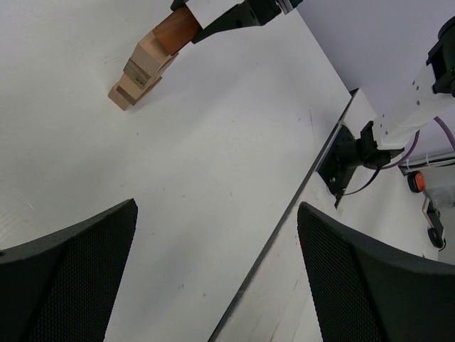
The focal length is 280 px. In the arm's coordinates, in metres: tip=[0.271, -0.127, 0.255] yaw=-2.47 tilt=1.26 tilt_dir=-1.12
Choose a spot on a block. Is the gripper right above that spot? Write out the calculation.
Block: pixel (175, 31)
Spot straight below the gripper: (111, 235)
Gap right in the image ≈ 0.000 m
Gap up in the image ≈ 0.184 m
Image right, in the arm's axes = (cos(yaw), sin(yaw)) = (cos(-2.47), sin(-2.47)) = (-0.783, -0.622)
Image up, in the arm's axes = (-sin(yaw), cos(yaw)) = (0.622, -0.783)
Move = gap right × image right + gap up × image up = 0.000 × (-0.783, -0.622) + 0.184 × (0.622, -0.783) = (0.114, -0.144) m
Goal = tip + move = (0.271, -0.127) + (0.114, -0.144) = (0.385, -0.271) m
Distance to move = √(0.114² + (-0.144)²) = 0.184 m
Lined up (within 0.02 m)? 0.184 ≥ 0.02, so no
